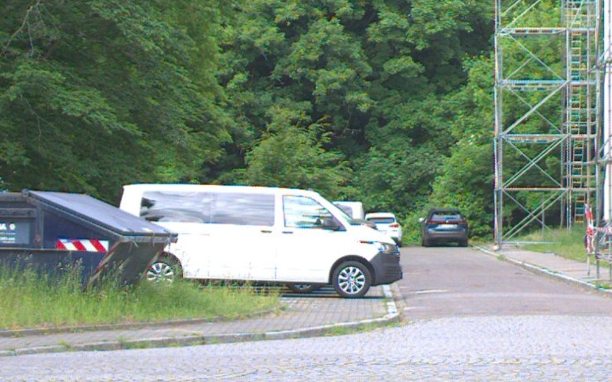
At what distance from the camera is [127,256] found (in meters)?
34.7

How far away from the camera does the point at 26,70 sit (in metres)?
62.4

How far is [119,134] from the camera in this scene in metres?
68.0

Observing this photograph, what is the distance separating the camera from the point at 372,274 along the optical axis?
4832 centimetres

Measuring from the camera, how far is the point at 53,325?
1286 inches

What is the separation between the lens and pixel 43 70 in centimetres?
6224

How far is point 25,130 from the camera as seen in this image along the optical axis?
6493 centimetres

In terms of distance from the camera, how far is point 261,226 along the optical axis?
4827 centimetres

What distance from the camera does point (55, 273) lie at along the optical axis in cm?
3444
